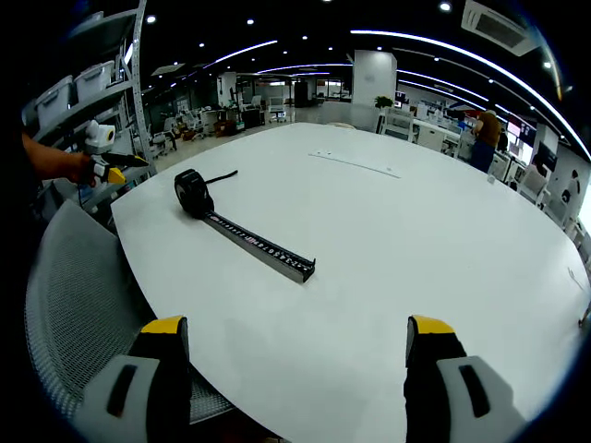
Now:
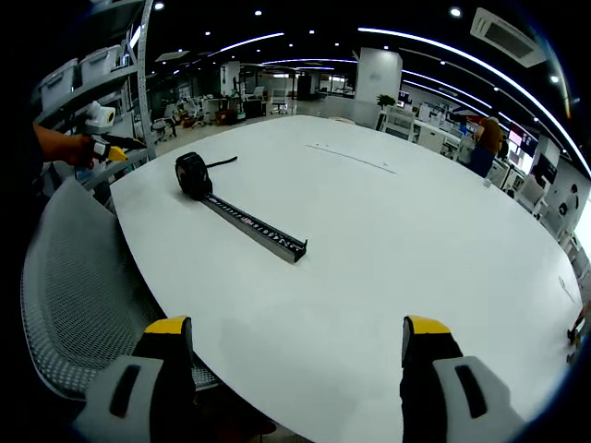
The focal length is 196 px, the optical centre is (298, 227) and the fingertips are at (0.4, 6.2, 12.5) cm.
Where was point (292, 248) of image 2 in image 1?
[299, 268]
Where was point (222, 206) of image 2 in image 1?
[224, 224]
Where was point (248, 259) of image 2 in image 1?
[255, 281]
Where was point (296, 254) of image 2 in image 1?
[304, 274]
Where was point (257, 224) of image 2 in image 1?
[262, 243]
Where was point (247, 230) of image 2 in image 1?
[252, 250]
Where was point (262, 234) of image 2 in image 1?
[268, 254]
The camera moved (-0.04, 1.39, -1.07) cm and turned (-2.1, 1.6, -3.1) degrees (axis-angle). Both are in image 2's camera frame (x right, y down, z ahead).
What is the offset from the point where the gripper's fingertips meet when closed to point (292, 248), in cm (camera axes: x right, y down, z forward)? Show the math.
Match in image 1: (299, 268)
Lens distortion: too large to triangulate
Depth by eye ~ 24.9 cm
Right of the camera = (x - centre x) * depth / focal length = (292 - 298) * 24.9 / 196 = -0.8 cm
Down from the camera = (y - centre y) * depth / focal length = (248 - 227) * 24.9 / 196 = 2.7 cm
Offset = (right, down, depth) - fingertips = (-0.8, 2.7, 24.9) - (0.4, 6.2, 12.5) = (-1.2, -3.5, 12.4) cm
Between the fingers? no
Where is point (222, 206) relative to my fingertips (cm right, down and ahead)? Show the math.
Match in image 1: (224, 224)
Lens distortion: small
Corrected for the turn = (224, 224) rotated by (2.1, -1.6, 3.1) degrees = (218, 213)
Parallax in y = 213 - 206 = 7 px, too small to triangulate
Depth by eye ~ 31.9 cm
Right of the camera ~ -13.3 cm
Down from the camera ~ -3.7 cm
Offset = (right, down, depth) - fingertips = (-13.3, -3.7, 31.9) - (0.4, 6.2, 12.5) = (-13.7, -9.9, 19.4) cm
Between the fingers? no
